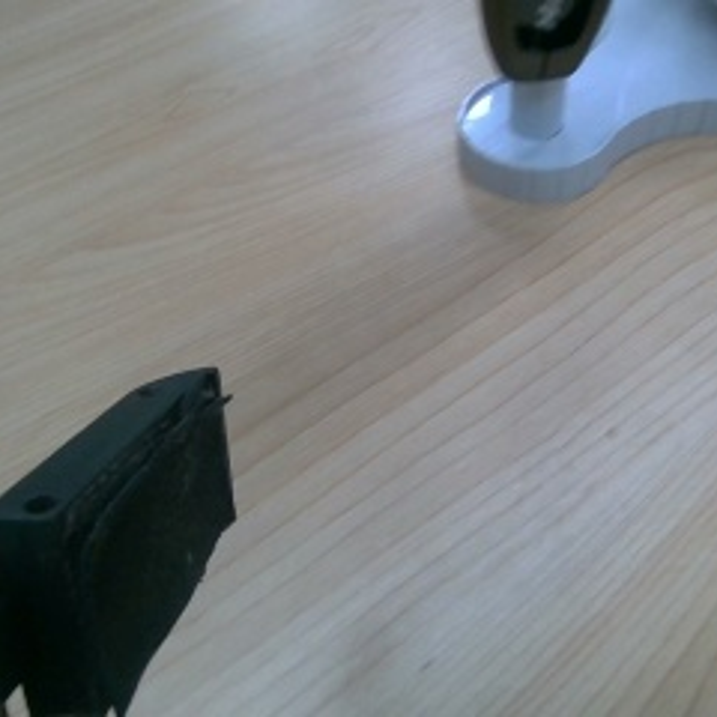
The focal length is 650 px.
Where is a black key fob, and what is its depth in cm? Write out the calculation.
Pixel: (542, 31)
Endpoints: (488, 40), (593, 40)
Size in the image = 593 - 488 = 105 px
Real size ≈ 3.1 cm
Depth = focal length · real size / size in the image = 650 · 3.1 / 105 = 19.2 cm
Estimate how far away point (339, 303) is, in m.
0.216
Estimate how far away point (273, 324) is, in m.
0.212
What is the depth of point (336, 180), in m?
0.248
